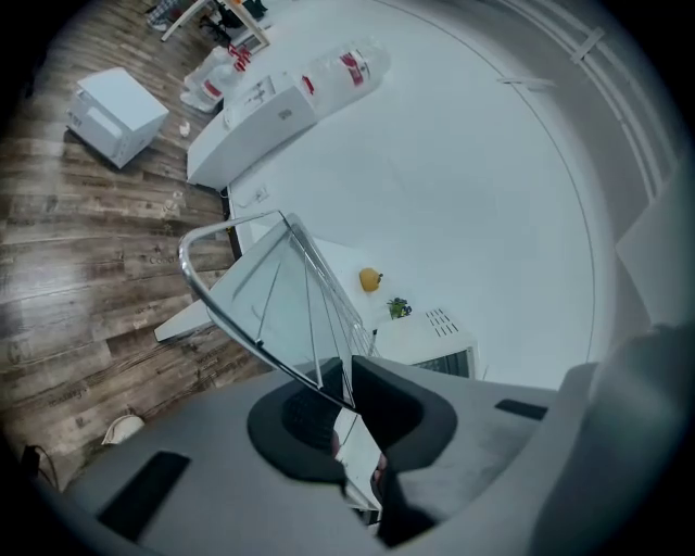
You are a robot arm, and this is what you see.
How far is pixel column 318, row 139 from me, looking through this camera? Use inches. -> The depth is 29 in.
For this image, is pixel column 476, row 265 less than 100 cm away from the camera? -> yes
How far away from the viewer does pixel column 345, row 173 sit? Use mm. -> Roughly 714 mm.
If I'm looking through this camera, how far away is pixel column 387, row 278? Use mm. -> Around 718 mm.
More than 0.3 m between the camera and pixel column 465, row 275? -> yes
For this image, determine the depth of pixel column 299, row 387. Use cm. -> About 7 cm.
